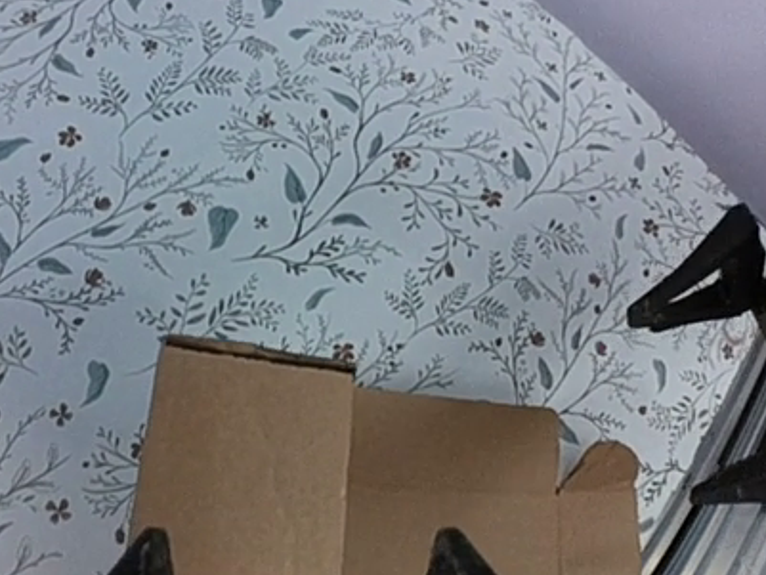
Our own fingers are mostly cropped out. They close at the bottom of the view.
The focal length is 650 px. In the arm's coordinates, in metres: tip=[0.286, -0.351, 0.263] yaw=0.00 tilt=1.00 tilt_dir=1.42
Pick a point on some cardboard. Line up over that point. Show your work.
Cardboard: pixel (302, 488)
Spot straight below the gripper: (233, 571)
Gap right in the image ≈ 0.019 m
Gap up in the image ≈ 0.025 m
Image right, in the arm's axes = (cos(yaw), sin(yaw)) = (cos(0.00), sin(0.00)) = (1.000, 0.000)
Image up, in the arm's axes = (-sin(yaw), cos(yaw)) = (0.000, 1.000)
Move = gap right × image right + gap up × image up = 0.019 × (1.000, 0.000) + 0.025 × (0.000, 1.000) = (0.019, 0.025) m
Goal = tip + move = (0.286, -0.351) + (0.019, 0.025) = (0.305, -0.326) m
Length of the move = √(0.019² + 0.025²) = 0.031 m
Lined up already (within 0.02 m)? 0.031 ≥ 0.02, so no
